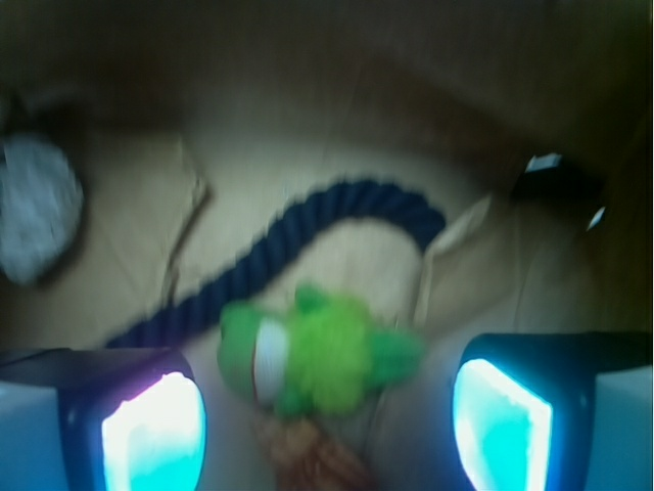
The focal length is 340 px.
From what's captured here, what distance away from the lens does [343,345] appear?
12.3cm

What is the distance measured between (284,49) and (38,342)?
162 millimetres

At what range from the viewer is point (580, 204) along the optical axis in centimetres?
15.7

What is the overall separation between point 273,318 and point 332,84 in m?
0.10

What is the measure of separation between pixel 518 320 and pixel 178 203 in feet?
0.55

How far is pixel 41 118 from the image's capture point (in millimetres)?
151

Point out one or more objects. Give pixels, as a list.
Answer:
- navy rope (306,230)

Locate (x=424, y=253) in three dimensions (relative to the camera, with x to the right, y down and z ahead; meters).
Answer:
(0.053, 0.001, 0.155)

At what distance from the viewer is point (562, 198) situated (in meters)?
0.16

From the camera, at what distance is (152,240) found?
15.1cm

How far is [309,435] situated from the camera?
12.4 cm

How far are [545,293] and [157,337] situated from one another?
0.18 metres

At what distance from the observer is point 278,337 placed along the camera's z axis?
124mm

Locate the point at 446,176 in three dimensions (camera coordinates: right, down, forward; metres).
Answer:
(0.064, -0.035, 0.159)

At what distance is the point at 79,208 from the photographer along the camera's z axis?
5.79 inches
